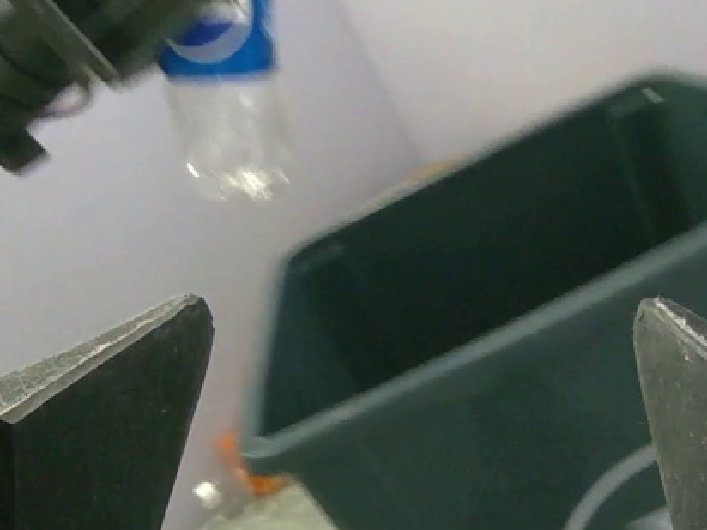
> Depth of point 122,477 from the viewer (mm)? Roughly is fine. Tell me briefly.
The camera sees point 122,477 at a depth of 119 millimeters.
> Is distance camera to point 66,146 smaller than 2200 millimeters? Answer yes or no.
Yes
> ok so point 354,331 and point 350,184, which one is further away from the camera in this shot
Tell me briefly.
Comparing how far point 354,331 and point 350,184 are from the camera, the farther is point 350,184.
